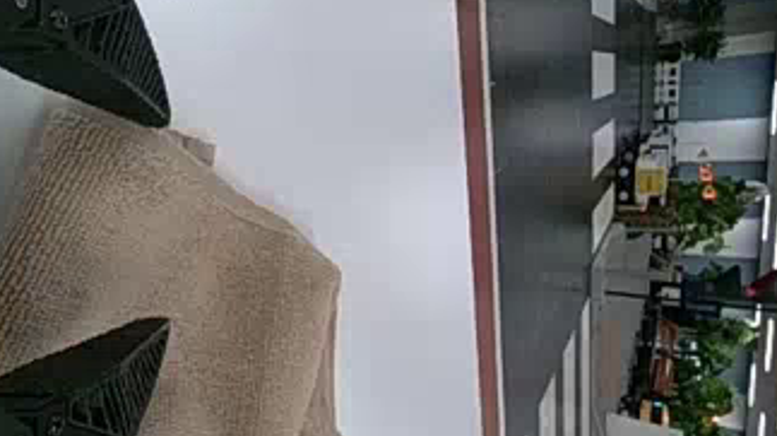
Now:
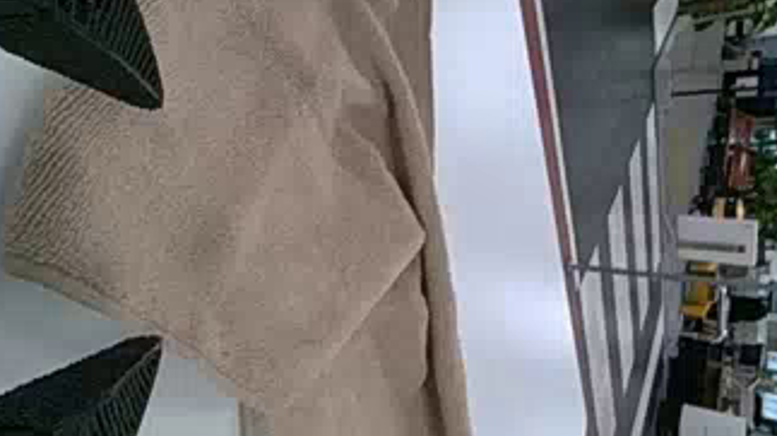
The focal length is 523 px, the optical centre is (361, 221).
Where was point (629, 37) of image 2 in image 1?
[569, 232]
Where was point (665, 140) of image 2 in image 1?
[598, 335]
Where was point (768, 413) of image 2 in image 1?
out of view
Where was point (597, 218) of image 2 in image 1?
[529, 406]
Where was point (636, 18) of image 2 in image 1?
[577, 216]
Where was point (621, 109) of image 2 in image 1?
[559, 299]
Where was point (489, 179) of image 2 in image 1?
[410, 376]
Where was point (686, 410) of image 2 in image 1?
out of view
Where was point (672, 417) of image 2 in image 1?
out of view
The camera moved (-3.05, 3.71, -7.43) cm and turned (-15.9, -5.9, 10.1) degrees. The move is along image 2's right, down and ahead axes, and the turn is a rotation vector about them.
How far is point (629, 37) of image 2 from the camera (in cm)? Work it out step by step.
In image 1: (569, 232)
Lens distortion: small
With the camera's turn undone = (569, 232) rotated by (15.9, 5.9, -10.1) degrees = (631, 35)
Parallax in x = 631 - 629 = 2 px, too small to triangulate
Estimated depth ≈ 483.8 cm
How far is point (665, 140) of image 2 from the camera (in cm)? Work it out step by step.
In image 1: (598, 335)
Lens distortion: small
With the camera's turn undone = (598, 335) rotated by (15.9, 5.9, -10.1) degrees = (668, 141)
Parallax in x = 668 - 665 = 3 px, too small to triangulate
Estimated depth ≈ 650.7 cm
